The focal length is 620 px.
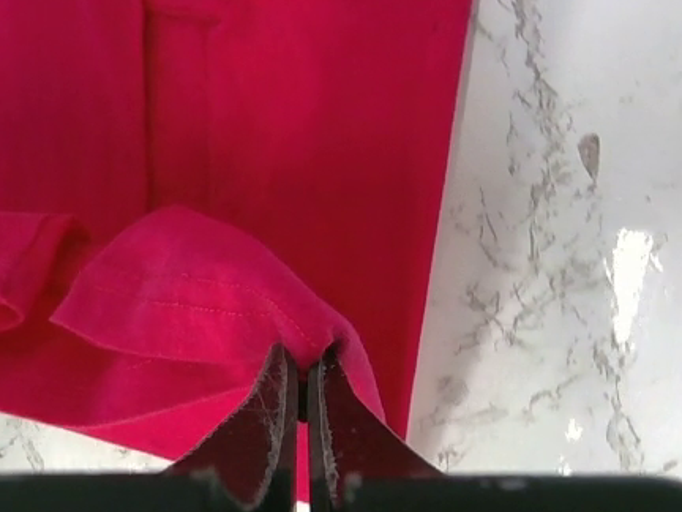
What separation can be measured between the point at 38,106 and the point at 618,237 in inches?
10.20

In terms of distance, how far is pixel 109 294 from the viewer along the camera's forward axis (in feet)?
0.547

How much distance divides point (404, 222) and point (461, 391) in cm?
7.4

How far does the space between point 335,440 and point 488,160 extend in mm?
167

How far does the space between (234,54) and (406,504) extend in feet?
0.802

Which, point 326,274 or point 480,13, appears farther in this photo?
point 326,274

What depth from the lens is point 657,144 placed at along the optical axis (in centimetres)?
21.5

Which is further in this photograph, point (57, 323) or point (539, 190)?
point (539, 190)

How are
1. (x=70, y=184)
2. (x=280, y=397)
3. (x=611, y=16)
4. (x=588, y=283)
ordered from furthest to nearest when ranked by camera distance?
(x=70, y=184) → (x=588, y=283) → (x=611, y=16) → (x=280, y=397)

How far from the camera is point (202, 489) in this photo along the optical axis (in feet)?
0.119

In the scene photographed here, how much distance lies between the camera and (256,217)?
26.2cm

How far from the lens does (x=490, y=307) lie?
24.4cm

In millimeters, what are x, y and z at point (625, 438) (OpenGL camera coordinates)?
(109, -70, -238)

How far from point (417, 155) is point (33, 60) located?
0.186 metres

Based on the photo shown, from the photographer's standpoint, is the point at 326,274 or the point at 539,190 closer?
the point at 539,190

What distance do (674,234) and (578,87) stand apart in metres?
0.061

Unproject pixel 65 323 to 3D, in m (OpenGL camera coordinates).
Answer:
(-0.077, -0.019, -0.169)

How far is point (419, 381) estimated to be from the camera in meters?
0.260

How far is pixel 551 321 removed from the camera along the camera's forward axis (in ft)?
0.781

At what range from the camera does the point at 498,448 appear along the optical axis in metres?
0.255

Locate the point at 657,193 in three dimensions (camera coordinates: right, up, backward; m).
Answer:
(0.109, 0.021, -0.218)

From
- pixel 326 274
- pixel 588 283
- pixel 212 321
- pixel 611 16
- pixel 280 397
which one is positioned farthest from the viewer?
pixel 326 274

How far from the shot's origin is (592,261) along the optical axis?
22.9 cm
